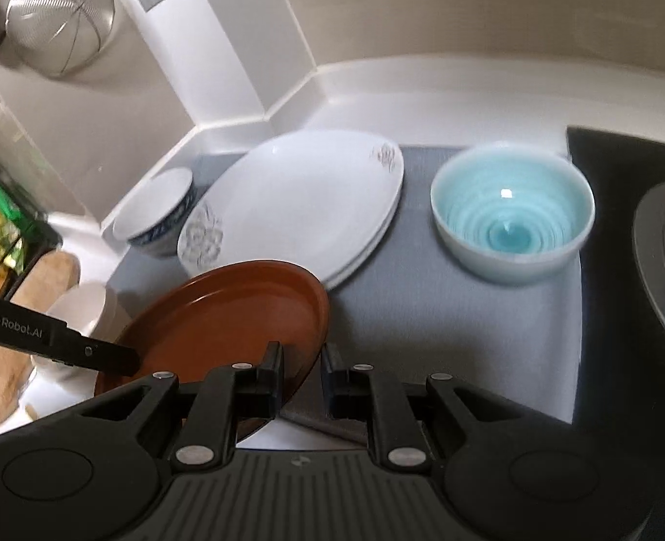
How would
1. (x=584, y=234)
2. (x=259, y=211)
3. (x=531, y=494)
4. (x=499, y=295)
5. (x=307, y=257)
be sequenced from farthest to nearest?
(x=259, y=211) → (x=307, y=257) → (x=499, y=295) → (x=584, y=234) → (x=531, y=494)

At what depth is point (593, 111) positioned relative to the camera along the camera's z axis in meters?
0.312

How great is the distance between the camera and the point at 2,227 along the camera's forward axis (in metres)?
0.458

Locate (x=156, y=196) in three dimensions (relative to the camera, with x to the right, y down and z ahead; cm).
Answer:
(-20.1, -8.5, 37.5)

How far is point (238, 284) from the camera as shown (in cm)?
20.6

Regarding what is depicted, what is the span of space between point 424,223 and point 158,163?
39.0cm

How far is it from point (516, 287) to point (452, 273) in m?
0.049

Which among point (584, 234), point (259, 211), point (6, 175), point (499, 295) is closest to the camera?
point (584, 234)

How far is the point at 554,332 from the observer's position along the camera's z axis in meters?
0.195

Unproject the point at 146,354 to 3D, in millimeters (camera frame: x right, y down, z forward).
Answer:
(-111, 52, 194)

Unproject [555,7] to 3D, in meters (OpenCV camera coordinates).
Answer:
(0.262, -0.295, 0.270)

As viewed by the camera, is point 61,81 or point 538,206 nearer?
point 538,206

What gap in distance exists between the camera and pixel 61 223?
498 millimetres

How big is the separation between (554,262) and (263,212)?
0.270 m

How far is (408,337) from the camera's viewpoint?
9.24 inches

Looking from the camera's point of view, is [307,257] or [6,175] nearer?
[307,257]

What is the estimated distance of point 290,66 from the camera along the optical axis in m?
0.453

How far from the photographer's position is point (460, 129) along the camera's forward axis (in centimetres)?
36.5

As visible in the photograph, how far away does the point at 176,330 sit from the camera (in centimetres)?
20.0

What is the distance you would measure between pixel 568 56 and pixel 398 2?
8.81 inches

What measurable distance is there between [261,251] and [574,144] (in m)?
0.330

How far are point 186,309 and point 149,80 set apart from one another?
1.306 feet
